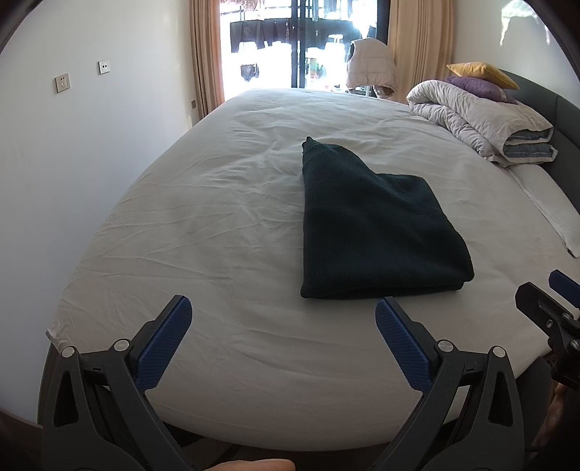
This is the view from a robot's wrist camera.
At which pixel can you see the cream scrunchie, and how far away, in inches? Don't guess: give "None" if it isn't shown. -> None
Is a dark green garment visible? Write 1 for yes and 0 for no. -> 1
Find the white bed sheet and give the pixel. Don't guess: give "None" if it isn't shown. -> <203, 217>
